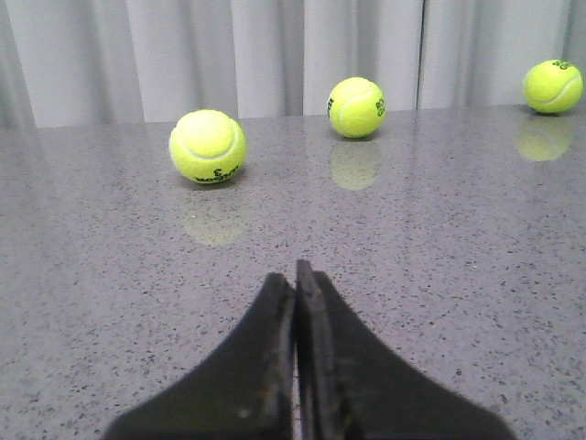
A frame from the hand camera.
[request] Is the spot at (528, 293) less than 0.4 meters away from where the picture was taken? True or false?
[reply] true
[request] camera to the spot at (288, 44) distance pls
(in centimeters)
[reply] 61.6
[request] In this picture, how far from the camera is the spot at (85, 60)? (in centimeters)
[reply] 61.2
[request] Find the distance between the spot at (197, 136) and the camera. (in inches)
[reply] 15.0
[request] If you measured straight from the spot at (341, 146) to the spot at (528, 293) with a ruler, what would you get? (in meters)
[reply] 0.290
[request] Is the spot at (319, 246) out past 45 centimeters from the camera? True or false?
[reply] false
